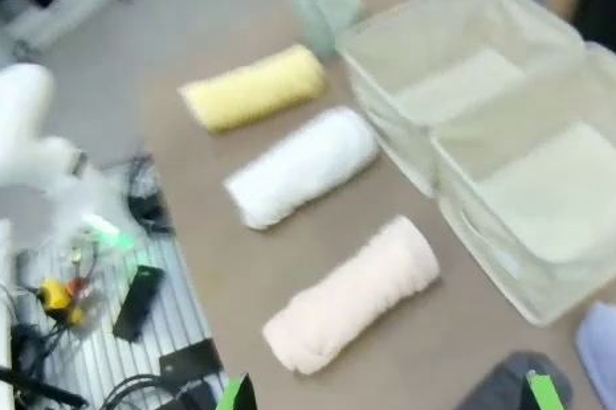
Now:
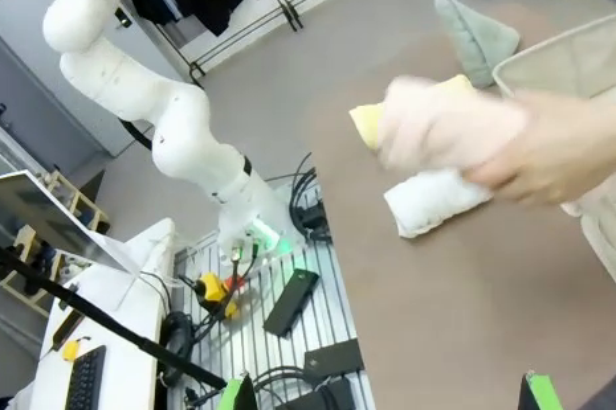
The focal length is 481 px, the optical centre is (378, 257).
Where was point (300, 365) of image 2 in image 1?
[155, 372]
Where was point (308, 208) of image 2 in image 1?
[147, 197]
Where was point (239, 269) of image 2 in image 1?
[81, 270]
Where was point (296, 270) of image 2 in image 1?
[140, 267]
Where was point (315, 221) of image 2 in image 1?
[157, 211]
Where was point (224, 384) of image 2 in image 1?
[83, 401]
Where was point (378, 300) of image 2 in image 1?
[231, 301]
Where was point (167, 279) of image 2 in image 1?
[11, 287]
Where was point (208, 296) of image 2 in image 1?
[53, 304]
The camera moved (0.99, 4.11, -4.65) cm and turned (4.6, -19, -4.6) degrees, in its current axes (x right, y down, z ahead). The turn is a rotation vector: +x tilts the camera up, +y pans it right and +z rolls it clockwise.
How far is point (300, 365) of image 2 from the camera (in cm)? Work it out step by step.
Match in image 1: (155, 372)
Lens distortion: too large to triangulate
Depth ≈ 88.2 cm
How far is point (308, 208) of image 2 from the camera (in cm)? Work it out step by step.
Match in image 1: (147, 197)
Lens distortion: too large to triangulate
Depth ≈ 108.4 cm
